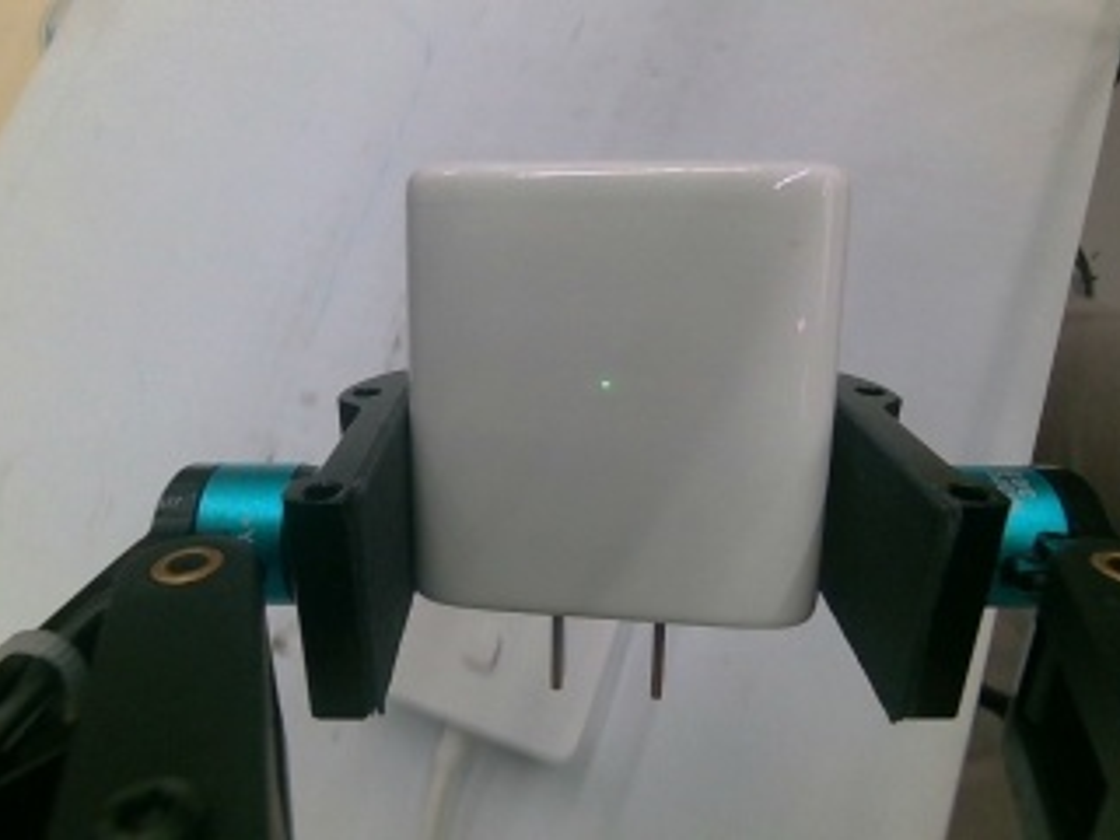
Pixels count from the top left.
If both were identical tools, which would look smaller to this wrist camera, the white power strip or the white charger block at [628, 285]?
the white power strip
First claim: the white power strip is not nearer the camera than the white charger block at [628, 285]. Second claim: the white charger block at [628, 285] is not nearer the camera than the white power strip. Which is mistaken, the second claim or the first claim?
the second claim
